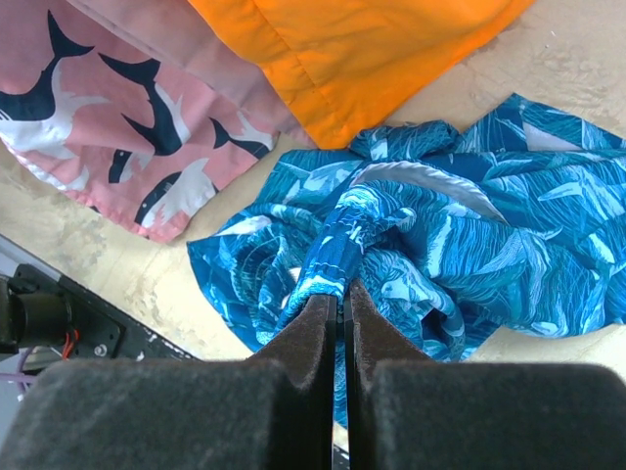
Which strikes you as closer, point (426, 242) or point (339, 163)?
point (426, 242)

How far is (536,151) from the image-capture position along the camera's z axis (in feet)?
1.15

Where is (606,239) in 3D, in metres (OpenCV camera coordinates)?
(0.230, 0.003, 0.314)

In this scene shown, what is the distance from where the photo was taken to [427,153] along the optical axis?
0.36 m

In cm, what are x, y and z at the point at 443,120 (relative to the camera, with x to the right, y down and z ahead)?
(11.4, -10.0, 36.4)

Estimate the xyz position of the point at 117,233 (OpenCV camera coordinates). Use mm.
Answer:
(-239, -2, 542)

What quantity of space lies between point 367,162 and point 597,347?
0.24m

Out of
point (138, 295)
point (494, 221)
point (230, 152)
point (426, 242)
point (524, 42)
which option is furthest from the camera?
point (138, 295)

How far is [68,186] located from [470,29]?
0.36 metres

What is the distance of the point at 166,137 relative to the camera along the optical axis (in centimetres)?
39.8

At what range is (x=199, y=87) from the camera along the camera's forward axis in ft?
1.26

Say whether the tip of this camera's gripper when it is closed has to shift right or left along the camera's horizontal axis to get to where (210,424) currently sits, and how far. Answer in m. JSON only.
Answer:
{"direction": "left", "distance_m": 0.018}

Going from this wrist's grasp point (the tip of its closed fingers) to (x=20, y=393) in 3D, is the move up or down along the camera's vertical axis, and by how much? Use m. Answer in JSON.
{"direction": "down", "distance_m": 0.185}

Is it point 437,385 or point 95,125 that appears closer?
point 437,385

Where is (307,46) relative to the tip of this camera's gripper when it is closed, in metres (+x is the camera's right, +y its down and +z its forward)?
(-0.013, -0.142, 0.134)

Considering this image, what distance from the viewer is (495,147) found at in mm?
364

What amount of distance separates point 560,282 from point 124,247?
0.47m

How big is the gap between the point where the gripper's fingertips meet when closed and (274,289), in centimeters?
23.6

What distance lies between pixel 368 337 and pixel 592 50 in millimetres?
395

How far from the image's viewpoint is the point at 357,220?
0.15 m

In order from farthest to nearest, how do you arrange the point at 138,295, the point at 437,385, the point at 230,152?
the point at 138,295 → the point at 230,152 → the point at 437,385

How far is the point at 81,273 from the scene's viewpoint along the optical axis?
1.832 feet

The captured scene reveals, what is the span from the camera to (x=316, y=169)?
398 mm

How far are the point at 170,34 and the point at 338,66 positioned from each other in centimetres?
12.1

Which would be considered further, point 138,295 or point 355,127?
point 138,295

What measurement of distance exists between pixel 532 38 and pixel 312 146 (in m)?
0.22

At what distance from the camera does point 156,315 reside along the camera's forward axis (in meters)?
0.51
